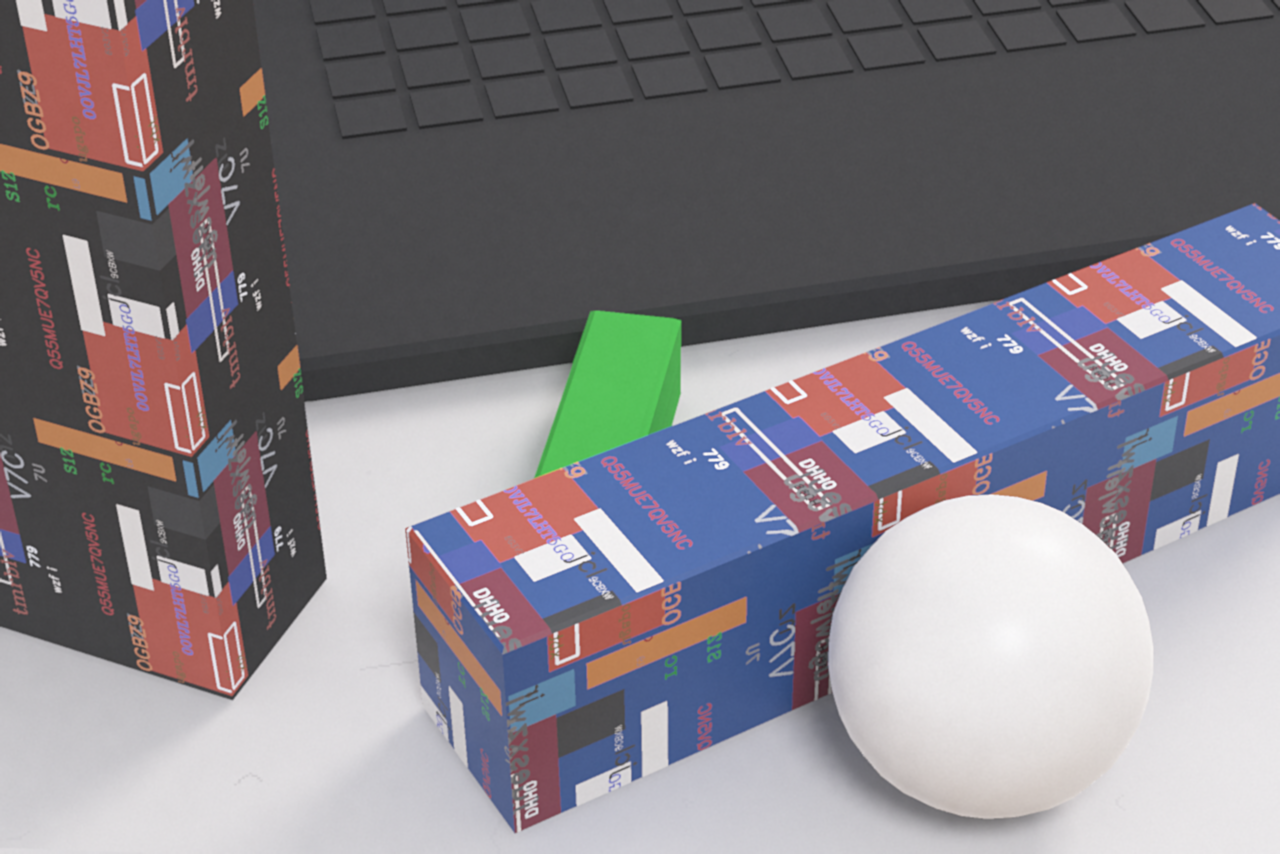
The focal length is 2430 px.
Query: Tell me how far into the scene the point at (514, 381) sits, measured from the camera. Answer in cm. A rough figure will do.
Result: approx. 54 cm
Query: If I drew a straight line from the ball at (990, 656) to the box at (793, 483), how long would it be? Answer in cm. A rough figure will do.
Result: approx. 6 cm
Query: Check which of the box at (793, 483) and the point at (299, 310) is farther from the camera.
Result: the point at (299, 310)
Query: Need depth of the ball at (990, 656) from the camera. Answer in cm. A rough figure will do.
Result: approx. 40 cm
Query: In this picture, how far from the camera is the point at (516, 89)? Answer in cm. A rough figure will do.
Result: approx. 61 cm
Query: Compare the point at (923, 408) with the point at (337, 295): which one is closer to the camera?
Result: the point at (923, 408)
